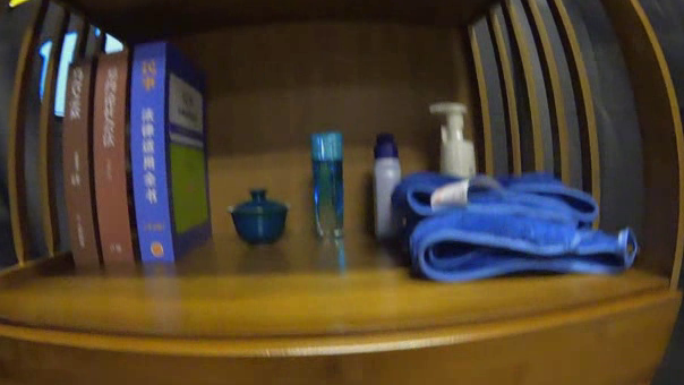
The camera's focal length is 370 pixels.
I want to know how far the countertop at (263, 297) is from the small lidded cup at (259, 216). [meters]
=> ~0.201 meters
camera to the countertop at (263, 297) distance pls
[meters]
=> ~0.224 meters
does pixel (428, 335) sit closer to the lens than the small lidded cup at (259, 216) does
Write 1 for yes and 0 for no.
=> 1
